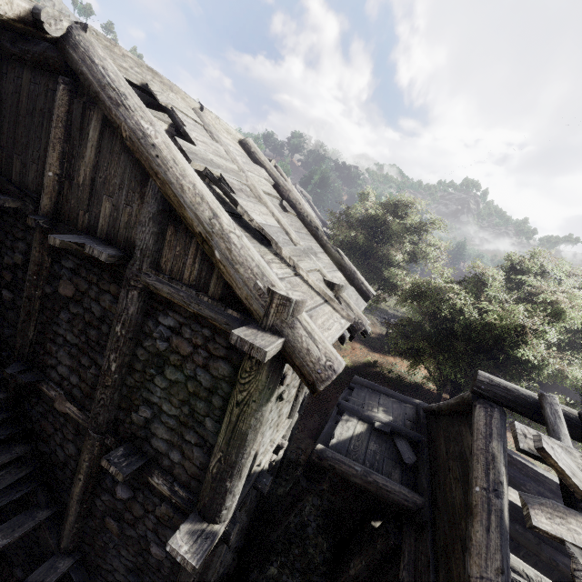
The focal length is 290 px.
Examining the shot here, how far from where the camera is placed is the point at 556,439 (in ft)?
12.7

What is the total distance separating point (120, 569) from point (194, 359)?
4.39m

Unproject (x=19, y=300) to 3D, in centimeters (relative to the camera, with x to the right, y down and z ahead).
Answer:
(-536, 19, 575)

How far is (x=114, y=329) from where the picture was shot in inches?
181

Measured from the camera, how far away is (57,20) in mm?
4230

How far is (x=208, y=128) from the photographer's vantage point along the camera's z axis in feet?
22.0

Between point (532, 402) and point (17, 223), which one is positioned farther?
point (17, 223)

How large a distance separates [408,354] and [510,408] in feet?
25.4

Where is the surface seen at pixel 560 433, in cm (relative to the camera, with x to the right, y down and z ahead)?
(363, 192, 392)

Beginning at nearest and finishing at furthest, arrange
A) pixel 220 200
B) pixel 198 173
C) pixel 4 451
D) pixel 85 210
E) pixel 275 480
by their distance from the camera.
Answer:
pixel 220 200, pixel 85 210, pixel 4 451, pixel 275 480, pixel 198 173

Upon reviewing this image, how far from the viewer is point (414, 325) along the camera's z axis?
571 inches

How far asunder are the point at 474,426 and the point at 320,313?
3.11 m

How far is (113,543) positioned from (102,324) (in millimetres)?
3817

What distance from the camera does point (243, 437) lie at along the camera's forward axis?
12.6ft

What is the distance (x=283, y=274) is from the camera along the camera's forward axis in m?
4.54

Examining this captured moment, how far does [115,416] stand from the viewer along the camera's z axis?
487 cm

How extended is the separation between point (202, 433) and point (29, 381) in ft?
12.0

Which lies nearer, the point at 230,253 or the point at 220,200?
the point at 230,253

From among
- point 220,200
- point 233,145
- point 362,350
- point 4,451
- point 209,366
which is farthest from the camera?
point 362,350

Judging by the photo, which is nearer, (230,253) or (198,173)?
(230,253)

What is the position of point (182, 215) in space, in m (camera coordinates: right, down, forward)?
(-1.51, -1.04, 4.04)

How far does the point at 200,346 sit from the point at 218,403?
2.81 feet

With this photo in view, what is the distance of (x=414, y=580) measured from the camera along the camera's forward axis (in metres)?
4.60
